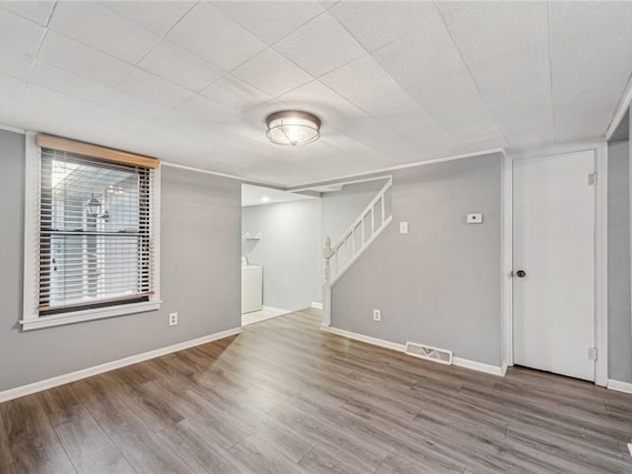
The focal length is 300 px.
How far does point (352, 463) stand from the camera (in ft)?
5.80

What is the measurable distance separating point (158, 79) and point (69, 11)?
506 mm

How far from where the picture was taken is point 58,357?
266 cm

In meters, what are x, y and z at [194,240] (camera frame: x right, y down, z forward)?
(-1.49, 0.04, 3.69)

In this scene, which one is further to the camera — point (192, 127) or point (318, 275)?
point (318, 275)

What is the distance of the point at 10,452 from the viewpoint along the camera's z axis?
1823mm

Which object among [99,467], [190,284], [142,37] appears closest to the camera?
[142,37]

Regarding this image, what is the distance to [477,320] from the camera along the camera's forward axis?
309cm

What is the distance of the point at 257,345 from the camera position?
3.68 m

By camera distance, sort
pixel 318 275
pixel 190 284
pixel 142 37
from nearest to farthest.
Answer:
1. pixel 142 37
2. pixel 190 284
3. pixel 318 275

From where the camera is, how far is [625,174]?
260cm

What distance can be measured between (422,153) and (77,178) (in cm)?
337

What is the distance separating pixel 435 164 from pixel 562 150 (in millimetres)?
1110

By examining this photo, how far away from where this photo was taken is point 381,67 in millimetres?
1567

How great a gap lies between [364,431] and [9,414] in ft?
8.55

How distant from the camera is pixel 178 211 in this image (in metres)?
3.53

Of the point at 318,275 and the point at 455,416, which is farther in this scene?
the point at 318,275

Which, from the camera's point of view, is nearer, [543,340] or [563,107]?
[563,107]

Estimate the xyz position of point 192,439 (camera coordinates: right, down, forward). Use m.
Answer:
(-0.81, 1.33, 1.97)

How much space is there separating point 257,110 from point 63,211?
6.88 ft

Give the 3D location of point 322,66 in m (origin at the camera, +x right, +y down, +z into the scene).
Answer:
(0.03, -0.88, 1.55)

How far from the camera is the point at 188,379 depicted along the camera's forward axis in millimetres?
2797

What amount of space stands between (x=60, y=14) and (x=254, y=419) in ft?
8.20
